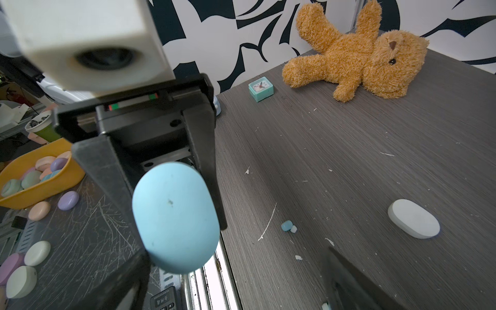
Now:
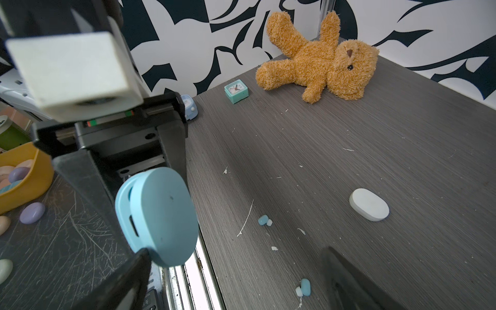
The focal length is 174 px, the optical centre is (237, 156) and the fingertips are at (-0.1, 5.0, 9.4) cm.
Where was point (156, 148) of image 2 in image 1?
[182, 138]
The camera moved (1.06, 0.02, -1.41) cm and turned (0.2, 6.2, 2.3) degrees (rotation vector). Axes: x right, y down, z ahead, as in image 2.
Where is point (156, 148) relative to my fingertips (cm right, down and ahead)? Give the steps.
Same point in image 1: (182, 138)
Lens distortion: small
Corrected for the turn = (182, 138) rotated by (-0.2, -6.2, -2.3) degrees = (160, 141)
Disparity in y = 141 - 148 = -7 px, too small to triangulate
Depth by eye ≈ 13.9 cm
Right of the camera = (x - centre x) * depth / focal length = (156 - 237) * 13.9 / 174 = -6.5 cm
Down from the camera = (y - centre y) * depth / focal length = (148 - 156) * 13.9 / 174 = -0.6 cm
Offset = (right, down, depth) - fingertips = (-6.5, -0.6, 13.9) - (-0.1, 5.0, 9.4) = (-6.4, -5.6, 4.5) cm
Is that point where the fingertips would close? no
